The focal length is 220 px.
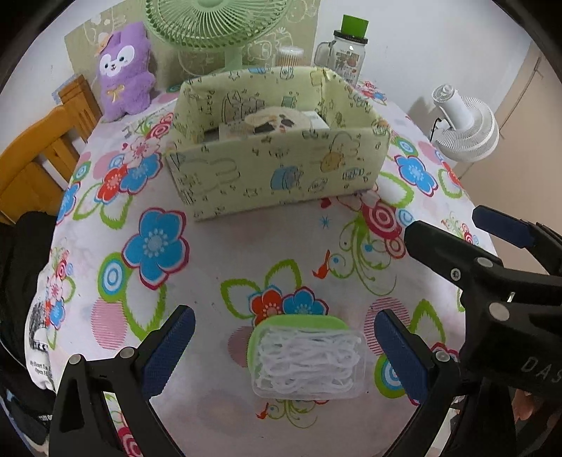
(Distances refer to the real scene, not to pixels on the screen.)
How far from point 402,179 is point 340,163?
15.2cm

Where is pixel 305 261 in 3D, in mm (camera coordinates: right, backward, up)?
(22, -207, -15)

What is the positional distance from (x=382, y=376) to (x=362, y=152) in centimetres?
21.2

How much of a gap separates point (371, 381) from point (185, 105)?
32.9 cm

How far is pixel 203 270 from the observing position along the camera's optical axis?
0.643 ft

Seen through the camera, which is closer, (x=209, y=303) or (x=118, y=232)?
(x=209, y=303)

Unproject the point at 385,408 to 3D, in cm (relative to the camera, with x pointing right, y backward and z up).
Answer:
(10.1, -15.0, -16.1)

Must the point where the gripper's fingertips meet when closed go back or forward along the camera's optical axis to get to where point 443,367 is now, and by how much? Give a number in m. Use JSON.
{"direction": "back", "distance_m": 0.076}

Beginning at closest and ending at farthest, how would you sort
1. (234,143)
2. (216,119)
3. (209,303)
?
(234,143)
(209,303)
(216,119)

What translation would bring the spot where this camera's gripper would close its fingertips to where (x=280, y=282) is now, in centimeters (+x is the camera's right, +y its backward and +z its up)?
(-0.3, -6.6, 0.0)

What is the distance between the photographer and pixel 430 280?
208 mm

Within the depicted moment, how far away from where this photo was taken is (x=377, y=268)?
0.21 meters

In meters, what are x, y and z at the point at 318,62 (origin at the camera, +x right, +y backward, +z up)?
(0.083, -0.362, 0.426)

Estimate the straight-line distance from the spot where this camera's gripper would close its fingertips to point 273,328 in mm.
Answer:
47

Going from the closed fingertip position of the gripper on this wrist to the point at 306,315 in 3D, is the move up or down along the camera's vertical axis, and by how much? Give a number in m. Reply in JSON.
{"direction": "down", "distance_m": 0.026}

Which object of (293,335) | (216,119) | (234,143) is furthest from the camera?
(216,119)

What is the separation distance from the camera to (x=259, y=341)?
15.5 centimetres

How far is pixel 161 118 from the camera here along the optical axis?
30.1 cm

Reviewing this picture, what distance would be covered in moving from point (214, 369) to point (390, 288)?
0.19m

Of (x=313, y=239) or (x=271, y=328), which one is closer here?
(x=271, y=328)

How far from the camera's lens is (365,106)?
0.588 ft

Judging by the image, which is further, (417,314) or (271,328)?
(417,314)

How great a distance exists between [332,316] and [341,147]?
0.480 ft

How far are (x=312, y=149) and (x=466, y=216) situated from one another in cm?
29.8

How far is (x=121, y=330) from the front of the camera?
161 mm

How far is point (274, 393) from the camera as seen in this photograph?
0.14 metres

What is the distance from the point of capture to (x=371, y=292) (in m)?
0.20
